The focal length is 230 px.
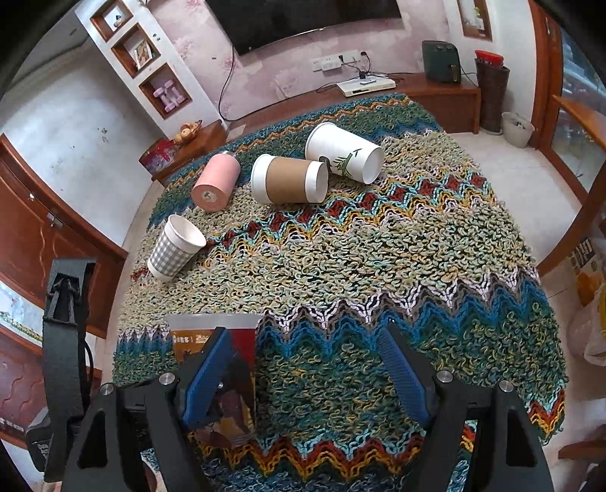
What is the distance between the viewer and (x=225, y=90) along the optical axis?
1.203 metres

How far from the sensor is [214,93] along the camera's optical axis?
47.62 inches

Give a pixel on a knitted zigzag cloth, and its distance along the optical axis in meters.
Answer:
(378, 246), 0.236 meters

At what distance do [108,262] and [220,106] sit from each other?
1.726 meters

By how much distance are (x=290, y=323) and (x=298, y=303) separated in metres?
0.022

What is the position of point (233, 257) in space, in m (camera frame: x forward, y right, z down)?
(0.307, -0.099, -0.013)

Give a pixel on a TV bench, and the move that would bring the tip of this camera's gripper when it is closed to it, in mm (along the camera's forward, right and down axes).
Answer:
[435, 90], offset (775, 742, -1060)

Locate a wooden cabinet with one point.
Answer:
(34, 235)

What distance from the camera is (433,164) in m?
0.262

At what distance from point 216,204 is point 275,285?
0.193m

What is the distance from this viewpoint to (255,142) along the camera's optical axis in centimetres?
45.9

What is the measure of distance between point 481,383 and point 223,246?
0.352m

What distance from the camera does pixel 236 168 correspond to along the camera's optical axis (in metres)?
0.371

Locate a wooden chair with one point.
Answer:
(582,121)

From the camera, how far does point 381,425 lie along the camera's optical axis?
0.158m

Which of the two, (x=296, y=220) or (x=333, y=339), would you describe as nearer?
(x=333, y=339)

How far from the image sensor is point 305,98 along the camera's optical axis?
1216 mm

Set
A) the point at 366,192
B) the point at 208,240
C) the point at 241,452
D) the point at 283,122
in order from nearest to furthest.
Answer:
the point at 241,452 → the point at 366,192 → the point at 208,240 → the point at 283,122

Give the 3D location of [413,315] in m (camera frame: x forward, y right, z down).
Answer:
(0.194, 0.097, 0.043)

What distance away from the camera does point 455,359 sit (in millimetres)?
161

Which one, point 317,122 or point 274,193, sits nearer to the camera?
point 274,193
